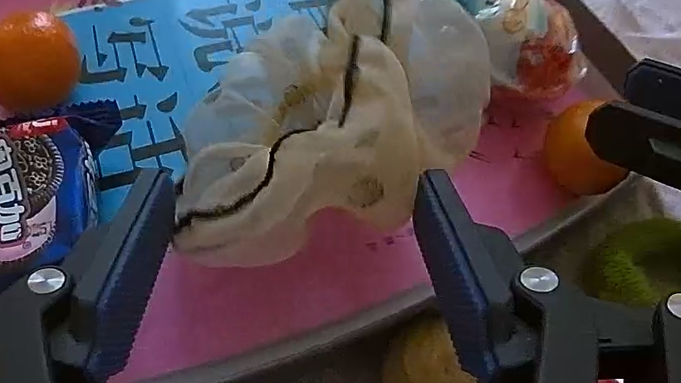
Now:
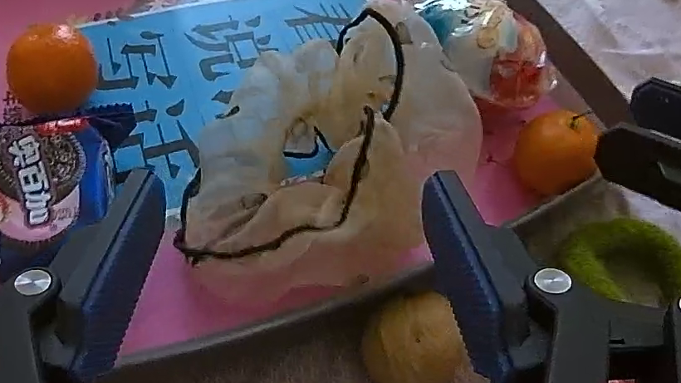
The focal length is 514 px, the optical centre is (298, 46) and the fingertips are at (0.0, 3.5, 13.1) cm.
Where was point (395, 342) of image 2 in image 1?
[419, 368]
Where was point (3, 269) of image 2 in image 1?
out of view
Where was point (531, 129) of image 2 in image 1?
[561, 121]
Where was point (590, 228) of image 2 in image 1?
[626, 231]
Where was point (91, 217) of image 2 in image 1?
[69, 232]
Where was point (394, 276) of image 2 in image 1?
[413, 292]
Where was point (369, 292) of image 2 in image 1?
[387, 313]
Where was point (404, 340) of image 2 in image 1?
[430, 366]
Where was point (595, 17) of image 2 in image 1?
out of view
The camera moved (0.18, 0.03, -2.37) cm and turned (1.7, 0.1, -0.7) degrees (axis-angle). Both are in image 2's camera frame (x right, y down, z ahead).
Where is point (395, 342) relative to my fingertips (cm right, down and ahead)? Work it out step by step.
Match in image 1: (419, 368)
Lens distortion: too large to triangulate
Depth ≈ 13.2 cm
Right of the camera ≈ 2.9 cm
Down from the camera ≈ 8.7 cm
From the fingertips = (right, down, depth) - fingertips = (2.9, 8.7, 13.2) - (0.0, 3.5, 13.1) = (2.9, 5.2, 0.1) cm
Between the fingers? no
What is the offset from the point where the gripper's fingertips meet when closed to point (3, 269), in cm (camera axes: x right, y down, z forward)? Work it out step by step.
Match in image 1: out of view, so can't triangulate
Depth ≈ 13.0 cm
Right of the camera ≈ -9.2 cm
Down from the camera ≈ 6.9 cm
From the fingertips = (right, down, depth) - fingertips = (-9.2, 6.9, 13.0) - (0.0, 3.5, 13.1) = (-9.2, 3.4, -0.1) cm
Between the fingers? no
